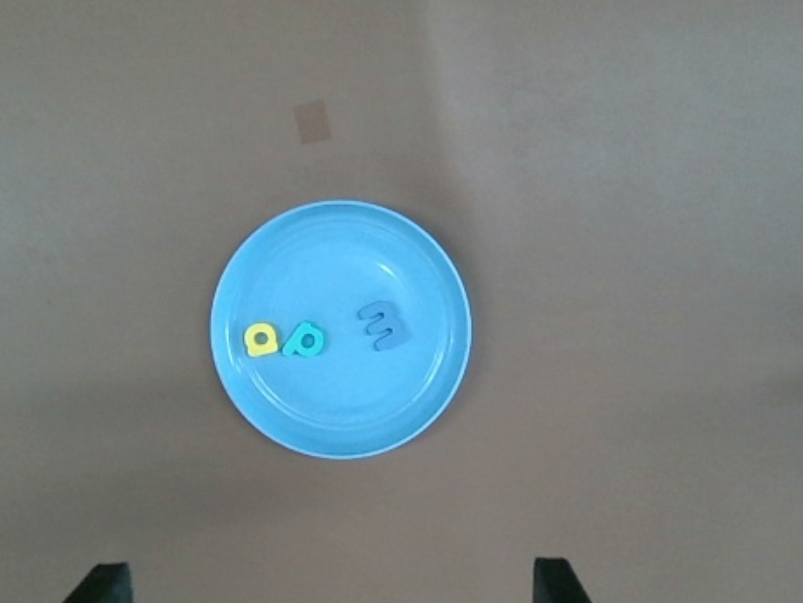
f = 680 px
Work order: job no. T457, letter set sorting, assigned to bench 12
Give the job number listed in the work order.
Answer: T457
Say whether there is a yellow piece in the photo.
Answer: Yes, there is a small yellow letter-shaped piece.
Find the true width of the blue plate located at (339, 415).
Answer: 19.9cm
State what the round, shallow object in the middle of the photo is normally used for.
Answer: It is a plate, normally used for holding or serving food.
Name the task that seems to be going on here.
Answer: Picking or placing letter-shaped pieces
